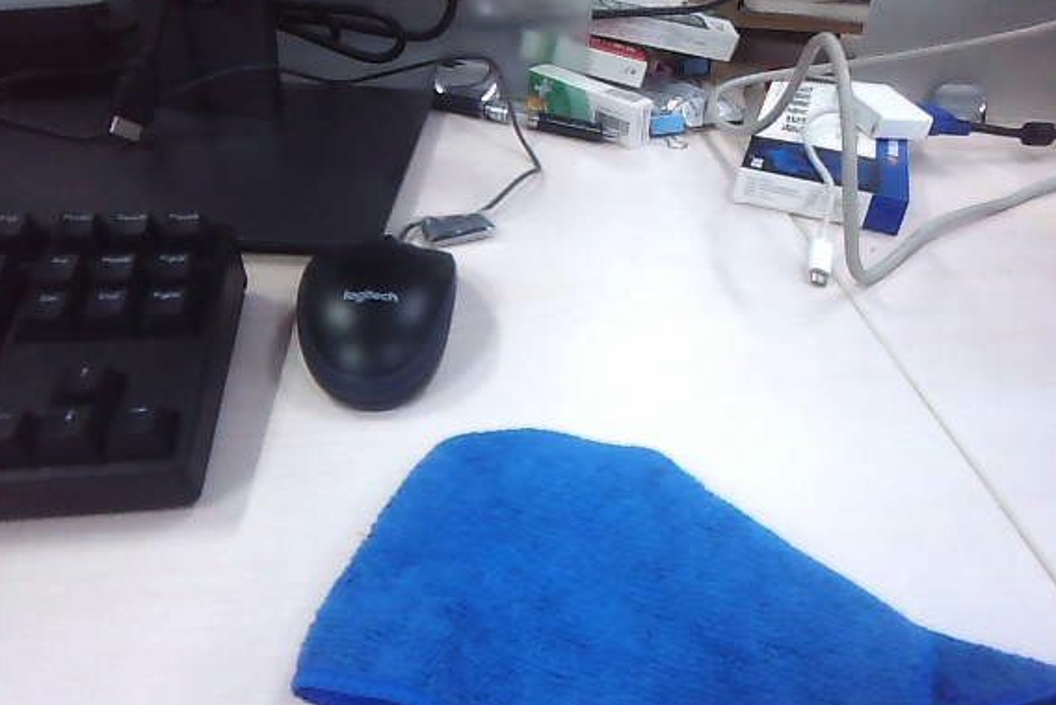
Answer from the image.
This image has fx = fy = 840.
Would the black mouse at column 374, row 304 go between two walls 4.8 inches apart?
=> yes
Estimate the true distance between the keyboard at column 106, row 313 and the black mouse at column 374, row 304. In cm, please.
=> 9.0 centimetres
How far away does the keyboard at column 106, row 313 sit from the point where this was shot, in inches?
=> 11.6 inches
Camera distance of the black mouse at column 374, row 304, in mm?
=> 323 millimetres
